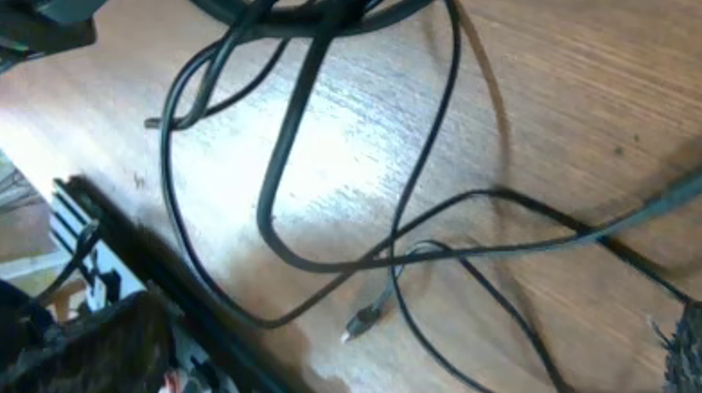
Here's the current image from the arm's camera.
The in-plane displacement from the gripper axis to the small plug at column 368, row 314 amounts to 3 cm left and 16 cm down.
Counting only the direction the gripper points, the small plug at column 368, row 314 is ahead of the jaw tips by 17 cm.
